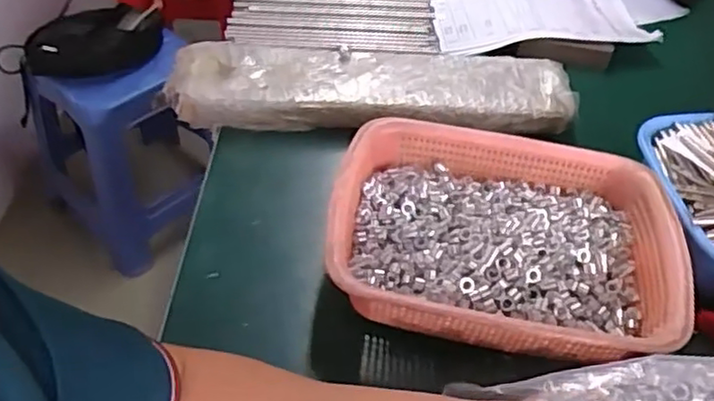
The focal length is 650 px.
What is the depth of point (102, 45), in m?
1.234
